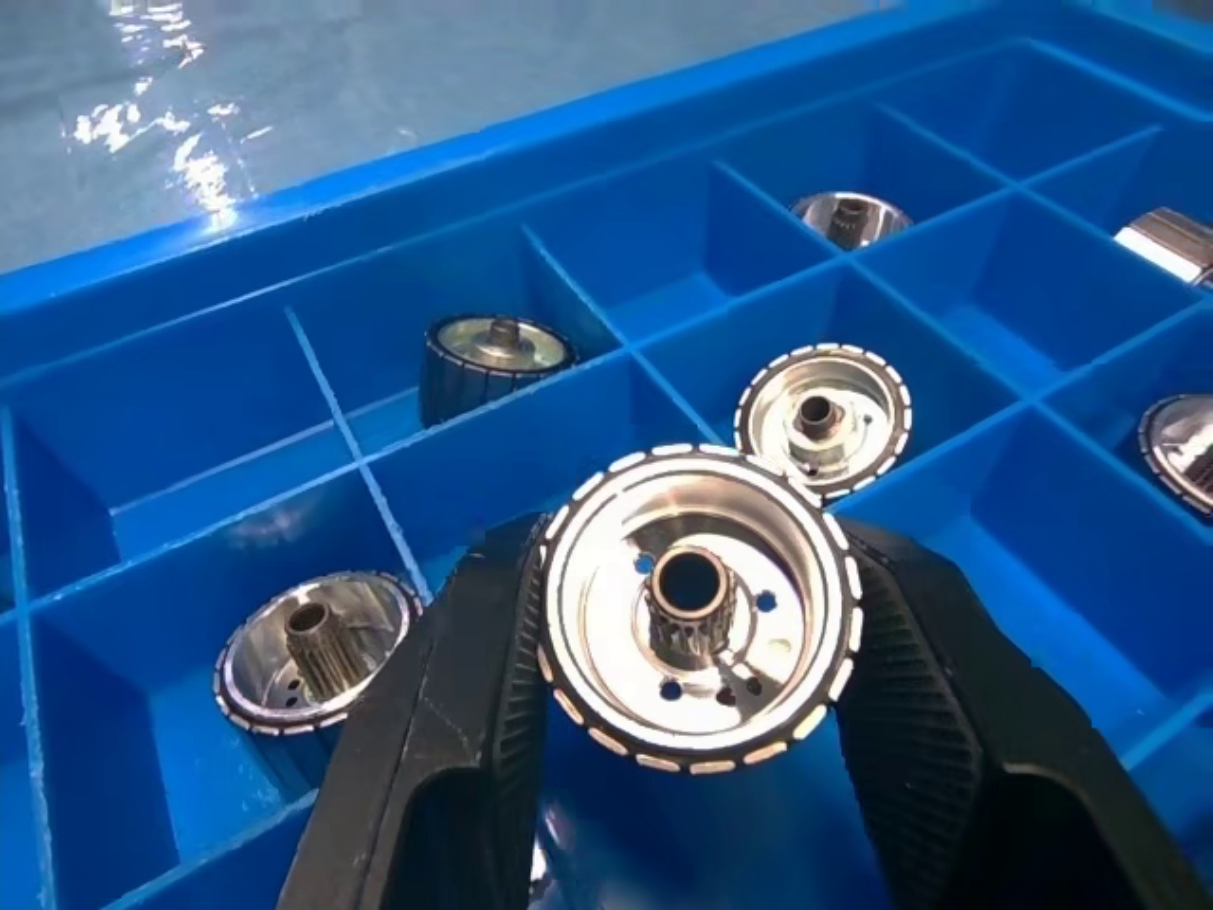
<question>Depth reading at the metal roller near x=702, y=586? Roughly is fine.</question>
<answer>8 centimeters</answer>
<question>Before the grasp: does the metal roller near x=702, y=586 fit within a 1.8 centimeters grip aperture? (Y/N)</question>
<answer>N</answer>
